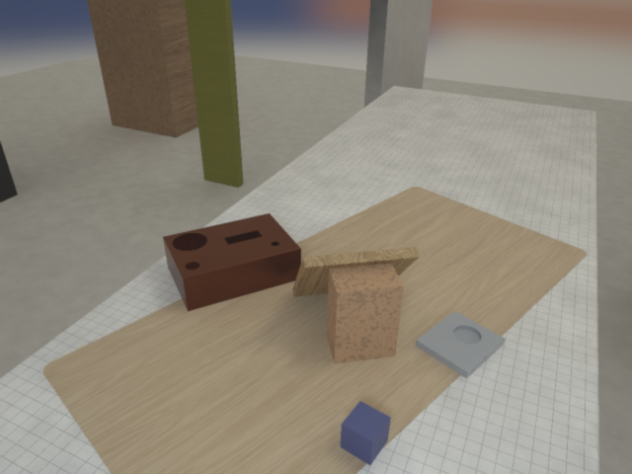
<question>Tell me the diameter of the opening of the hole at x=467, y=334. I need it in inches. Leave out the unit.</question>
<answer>1.1</answer>
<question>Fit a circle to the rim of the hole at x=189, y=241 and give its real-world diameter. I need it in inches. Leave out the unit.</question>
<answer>1.6</answer>
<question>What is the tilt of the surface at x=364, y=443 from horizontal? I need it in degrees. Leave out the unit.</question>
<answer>89</answer>
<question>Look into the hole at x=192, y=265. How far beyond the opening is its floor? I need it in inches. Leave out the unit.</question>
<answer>0.2</answer>
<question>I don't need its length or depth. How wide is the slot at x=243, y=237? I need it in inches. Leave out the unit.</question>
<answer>0.7</answer>
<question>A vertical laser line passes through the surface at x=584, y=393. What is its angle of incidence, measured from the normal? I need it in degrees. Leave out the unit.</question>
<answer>0</answer>
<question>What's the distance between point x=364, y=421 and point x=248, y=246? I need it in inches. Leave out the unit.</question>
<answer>10.3</answer>
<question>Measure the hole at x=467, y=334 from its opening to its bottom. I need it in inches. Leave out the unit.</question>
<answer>0.2</answer>
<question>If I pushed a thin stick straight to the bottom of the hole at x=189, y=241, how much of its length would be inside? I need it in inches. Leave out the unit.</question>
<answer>0.7</answer>
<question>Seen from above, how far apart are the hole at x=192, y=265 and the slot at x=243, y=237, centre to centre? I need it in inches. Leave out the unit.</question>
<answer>3.1</answer>
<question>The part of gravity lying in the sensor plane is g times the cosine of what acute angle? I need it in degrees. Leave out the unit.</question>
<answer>31</answer>
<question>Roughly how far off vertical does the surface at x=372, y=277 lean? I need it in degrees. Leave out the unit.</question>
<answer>90</answer>
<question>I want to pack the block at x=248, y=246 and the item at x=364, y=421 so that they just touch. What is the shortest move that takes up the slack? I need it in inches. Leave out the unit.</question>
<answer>8.4</answer>
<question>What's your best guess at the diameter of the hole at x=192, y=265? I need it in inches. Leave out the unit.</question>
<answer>0.6</answer>
